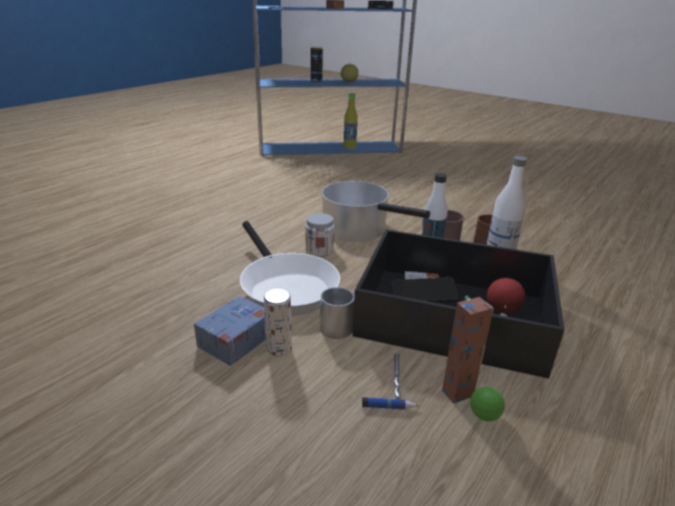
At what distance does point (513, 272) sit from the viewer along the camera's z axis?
1.221 metres

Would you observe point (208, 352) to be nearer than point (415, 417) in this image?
No

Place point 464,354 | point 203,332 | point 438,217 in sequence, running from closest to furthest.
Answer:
point 464,354 < point 203,332 < point 438,217

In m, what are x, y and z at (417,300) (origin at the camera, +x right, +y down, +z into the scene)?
(0.159, 0.095, 0.996)

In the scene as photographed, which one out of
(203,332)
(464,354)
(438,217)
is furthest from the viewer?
(438,217)

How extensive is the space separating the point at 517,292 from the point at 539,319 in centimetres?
9.2

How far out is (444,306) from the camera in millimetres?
982

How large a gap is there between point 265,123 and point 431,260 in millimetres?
1635

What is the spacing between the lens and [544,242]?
149.9 cm

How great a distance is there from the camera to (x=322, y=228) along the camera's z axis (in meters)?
1.341

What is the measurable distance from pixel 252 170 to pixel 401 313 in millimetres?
1167

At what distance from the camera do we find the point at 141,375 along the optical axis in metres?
0.957

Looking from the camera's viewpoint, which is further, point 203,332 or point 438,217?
point 438,217

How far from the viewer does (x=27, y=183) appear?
179.8cm

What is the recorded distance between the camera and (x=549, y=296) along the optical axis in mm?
1097

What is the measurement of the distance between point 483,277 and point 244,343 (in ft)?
2.020

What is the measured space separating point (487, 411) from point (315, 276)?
571mm

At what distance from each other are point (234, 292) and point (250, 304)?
6.36 inches

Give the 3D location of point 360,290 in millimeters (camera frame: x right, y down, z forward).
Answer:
(47, 77, 1023)

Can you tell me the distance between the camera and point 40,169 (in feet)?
6.347

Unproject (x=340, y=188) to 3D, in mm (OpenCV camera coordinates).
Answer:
(8, -203, 1583)

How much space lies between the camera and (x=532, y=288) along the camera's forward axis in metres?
1.226
